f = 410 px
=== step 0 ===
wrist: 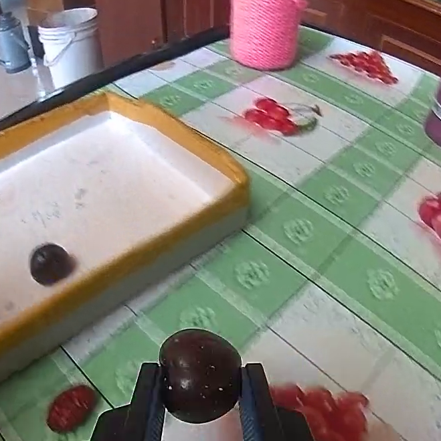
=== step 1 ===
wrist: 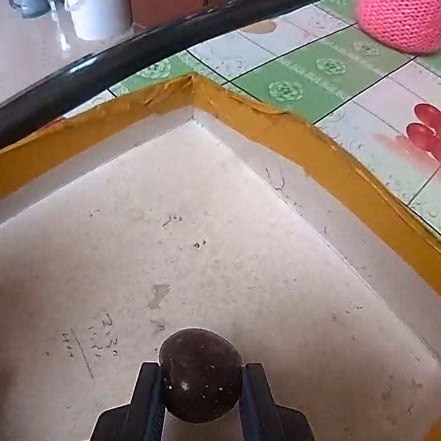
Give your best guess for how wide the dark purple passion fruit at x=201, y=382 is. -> Looks like 23 millimetres.
